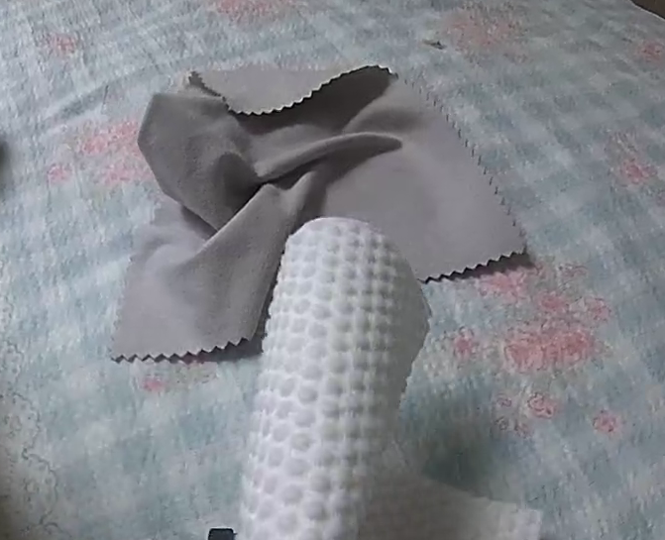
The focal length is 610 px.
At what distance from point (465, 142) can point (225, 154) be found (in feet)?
0.274

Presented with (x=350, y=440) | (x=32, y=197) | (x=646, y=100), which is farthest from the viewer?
(x=646, y=100)

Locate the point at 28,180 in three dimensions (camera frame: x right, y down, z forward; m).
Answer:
(-0.115, -0.039, 0.213)

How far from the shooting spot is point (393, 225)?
189 millimetres

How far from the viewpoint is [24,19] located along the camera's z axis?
29.3 cm

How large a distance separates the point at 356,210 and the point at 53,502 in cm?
12.5

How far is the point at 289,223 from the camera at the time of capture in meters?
0.182

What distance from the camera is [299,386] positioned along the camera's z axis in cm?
9.3

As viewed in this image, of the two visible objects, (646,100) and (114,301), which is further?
(646,100)

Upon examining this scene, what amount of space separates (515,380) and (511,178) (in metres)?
0.078

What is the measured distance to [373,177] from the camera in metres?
0.199

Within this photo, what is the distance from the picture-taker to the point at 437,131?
8.28 inches

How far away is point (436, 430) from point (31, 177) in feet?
0.571

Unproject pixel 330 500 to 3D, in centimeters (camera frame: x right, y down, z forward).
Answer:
(0.0, 3.3, 8.4)

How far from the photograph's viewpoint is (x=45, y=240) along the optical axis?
7.64 inches

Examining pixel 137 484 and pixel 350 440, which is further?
pixel 137 484

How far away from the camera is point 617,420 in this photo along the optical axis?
151mm

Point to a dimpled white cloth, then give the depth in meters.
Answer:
[334, 393], 0.091 meters
